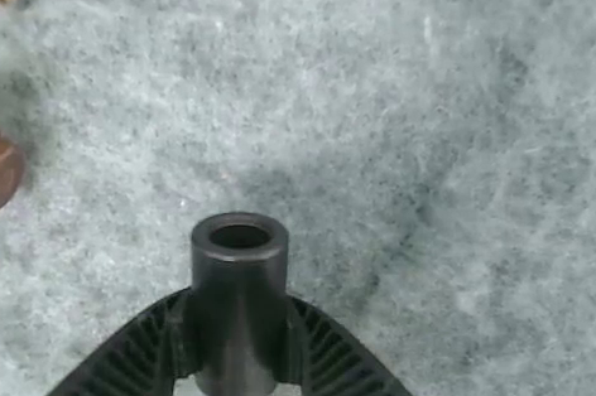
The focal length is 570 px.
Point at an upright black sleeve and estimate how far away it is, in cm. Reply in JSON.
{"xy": [238, 295], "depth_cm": 10.7}
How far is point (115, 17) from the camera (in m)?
0.13
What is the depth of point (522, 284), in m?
0.14
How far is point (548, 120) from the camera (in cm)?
13.3
